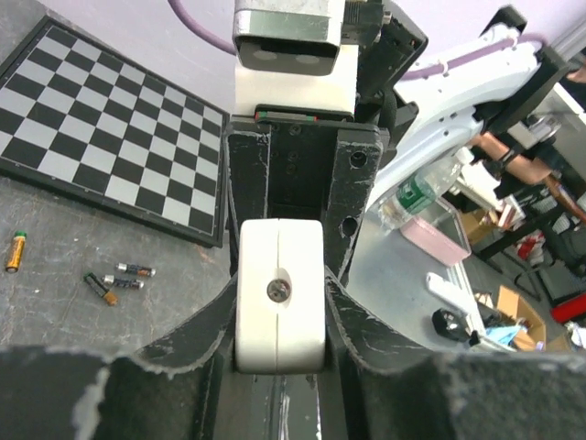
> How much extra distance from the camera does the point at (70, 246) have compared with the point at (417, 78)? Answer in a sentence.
The point at (70, 246) is 6.5 centimeters farther back.
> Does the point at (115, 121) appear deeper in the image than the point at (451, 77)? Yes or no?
Yes.
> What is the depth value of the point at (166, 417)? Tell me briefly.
Looks like 5.3 centimeters.
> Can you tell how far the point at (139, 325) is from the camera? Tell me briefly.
Roughly 41.7 centimeters.
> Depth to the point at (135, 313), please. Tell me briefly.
Maybe 42.3 centimeters.
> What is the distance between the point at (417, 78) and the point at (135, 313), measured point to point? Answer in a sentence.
I get 36.8 centimeters.
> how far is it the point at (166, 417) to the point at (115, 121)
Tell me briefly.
Around 56.5 centimeters.
